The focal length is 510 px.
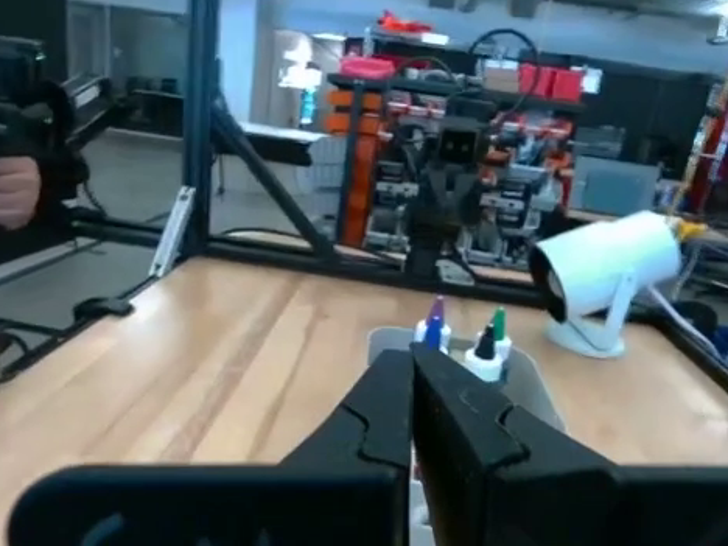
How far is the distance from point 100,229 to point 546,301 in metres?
0.699

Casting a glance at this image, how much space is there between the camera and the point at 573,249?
23.95 inches

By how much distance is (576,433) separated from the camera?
473 mm

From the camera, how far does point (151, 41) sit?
14.465 ft

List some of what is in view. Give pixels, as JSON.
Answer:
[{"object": "bottles", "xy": [484, 364]}]

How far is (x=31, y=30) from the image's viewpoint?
2459 mm

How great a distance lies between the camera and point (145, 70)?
4480 mm

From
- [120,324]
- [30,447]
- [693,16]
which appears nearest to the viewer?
[30,447]

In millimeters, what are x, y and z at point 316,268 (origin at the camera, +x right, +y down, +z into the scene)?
(-74, -7, 789)

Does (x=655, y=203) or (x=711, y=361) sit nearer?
(x=711, y=361)

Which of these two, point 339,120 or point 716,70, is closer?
point 339,120

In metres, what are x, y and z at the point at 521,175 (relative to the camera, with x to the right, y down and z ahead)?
(0.699, -0.434, 2.241)

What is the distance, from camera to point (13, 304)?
7.571 feet

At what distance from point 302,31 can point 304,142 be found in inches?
77.01

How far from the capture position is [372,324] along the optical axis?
64.1 centimetres

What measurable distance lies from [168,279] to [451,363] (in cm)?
66.0

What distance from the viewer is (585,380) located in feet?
1.877

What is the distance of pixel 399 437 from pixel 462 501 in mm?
15
